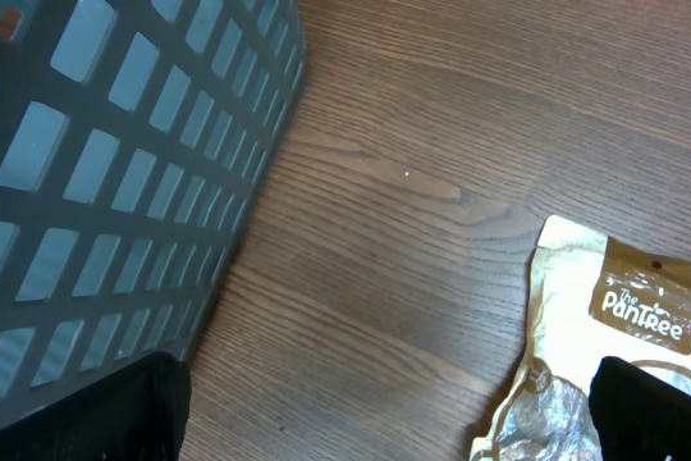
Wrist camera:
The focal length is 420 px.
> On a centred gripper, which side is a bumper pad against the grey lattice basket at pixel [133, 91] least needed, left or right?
right
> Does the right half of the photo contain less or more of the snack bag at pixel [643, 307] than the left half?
more
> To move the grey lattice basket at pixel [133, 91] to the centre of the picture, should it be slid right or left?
right
